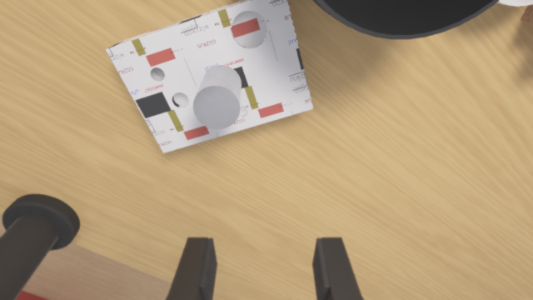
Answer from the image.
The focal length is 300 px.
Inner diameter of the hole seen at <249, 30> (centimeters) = 3.3 centimetres
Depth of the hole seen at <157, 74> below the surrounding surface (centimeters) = 1.4 centimetres
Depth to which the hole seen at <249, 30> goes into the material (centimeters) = 0.8 centimetres
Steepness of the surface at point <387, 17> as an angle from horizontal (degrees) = 84°
